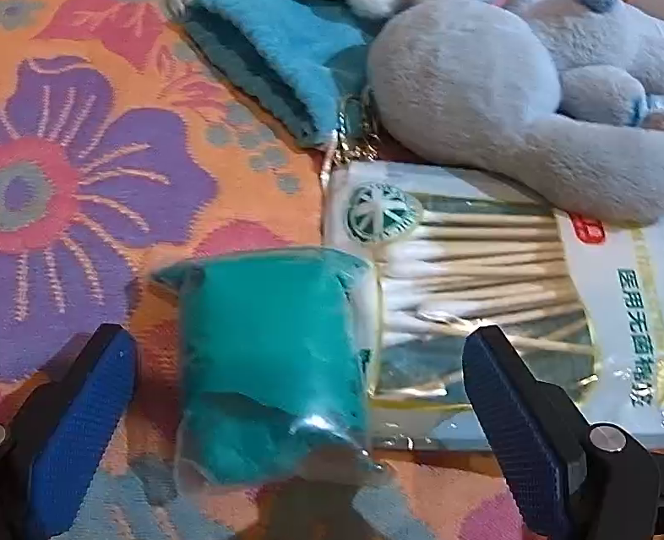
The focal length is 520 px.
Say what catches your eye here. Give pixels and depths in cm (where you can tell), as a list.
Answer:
- blue velvet pouch (278, 52): 16.8 cm
- clear wrapper (274, 361)
- grey plush rabbit (531, 86): 15.3 cm
- cotton swab bag (523, 297): 13.9 cm

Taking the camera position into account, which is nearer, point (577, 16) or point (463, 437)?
point (463, 437)

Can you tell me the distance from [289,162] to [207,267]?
0.222 feet

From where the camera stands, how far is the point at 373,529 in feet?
0.392

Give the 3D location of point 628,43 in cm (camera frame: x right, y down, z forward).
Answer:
(11.3, -7.9, 15.7)

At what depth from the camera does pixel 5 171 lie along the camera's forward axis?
130 mm

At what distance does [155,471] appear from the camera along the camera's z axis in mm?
109

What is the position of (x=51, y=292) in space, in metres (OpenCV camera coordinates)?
(-0.072, 0.008, 0.120)

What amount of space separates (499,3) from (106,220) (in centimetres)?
17.4

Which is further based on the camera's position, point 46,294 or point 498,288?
point 498,288

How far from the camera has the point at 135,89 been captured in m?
0.161

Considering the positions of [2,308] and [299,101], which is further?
[299,101]

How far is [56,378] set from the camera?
111mm

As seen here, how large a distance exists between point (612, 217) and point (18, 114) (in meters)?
0.192

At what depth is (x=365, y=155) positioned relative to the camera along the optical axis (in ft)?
0.565

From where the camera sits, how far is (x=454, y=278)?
14.4 centimetres

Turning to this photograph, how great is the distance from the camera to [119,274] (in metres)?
0.129
